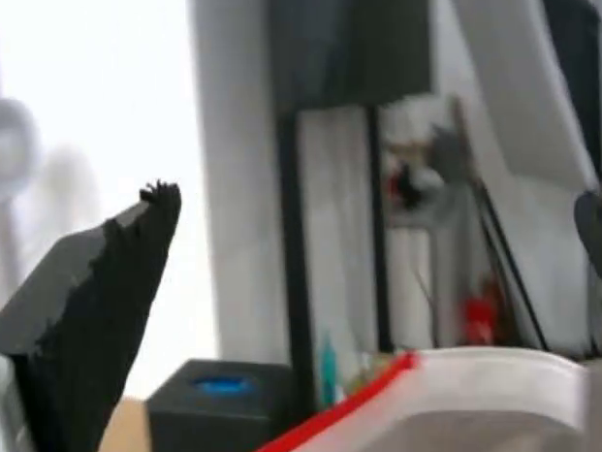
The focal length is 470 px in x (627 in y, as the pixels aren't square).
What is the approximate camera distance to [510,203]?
8.657 ft

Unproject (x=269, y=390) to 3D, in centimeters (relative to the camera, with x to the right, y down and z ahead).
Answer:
(-4.6, 18.9, 74.1)

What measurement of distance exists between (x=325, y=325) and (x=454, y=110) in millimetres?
1790

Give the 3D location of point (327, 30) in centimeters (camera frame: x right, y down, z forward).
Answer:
(5.1, -28.6, 90.8)

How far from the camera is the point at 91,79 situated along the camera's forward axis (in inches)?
36.66

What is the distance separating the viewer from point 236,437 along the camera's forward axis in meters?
0.695

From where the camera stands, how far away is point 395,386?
0.281m

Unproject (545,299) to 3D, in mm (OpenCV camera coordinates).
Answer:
(1415, 319, 2647)

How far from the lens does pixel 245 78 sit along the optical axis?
95.5 centimetres

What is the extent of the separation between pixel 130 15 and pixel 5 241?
0.530 metres

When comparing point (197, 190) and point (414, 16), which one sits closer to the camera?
point (197, 190)

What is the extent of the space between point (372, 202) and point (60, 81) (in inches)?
33.51

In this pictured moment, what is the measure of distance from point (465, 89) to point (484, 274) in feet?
2.617

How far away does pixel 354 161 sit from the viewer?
136.0 centimetres

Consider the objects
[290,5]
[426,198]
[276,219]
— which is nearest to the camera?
[290,5]

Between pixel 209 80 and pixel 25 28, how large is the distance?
0.422 m

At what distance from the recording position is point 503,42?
5.061 ft

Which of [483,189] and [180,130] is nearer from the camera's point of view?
[180,130]

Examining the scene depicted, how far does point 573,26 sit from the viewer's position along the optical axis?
1491 mm

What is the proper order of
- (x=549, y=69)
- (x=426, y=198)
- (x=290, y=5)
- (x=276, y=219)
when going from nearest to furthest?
1. (x=290, y=5)
2. (x=276, y=219)
3. (x=549, y=69)
4. (x=426, y=198)

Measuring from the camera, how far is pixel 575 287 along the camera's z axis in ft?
8.378

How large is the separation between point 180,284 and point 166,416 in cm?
24.1

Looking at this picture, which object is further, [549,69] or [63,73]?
[549,69]
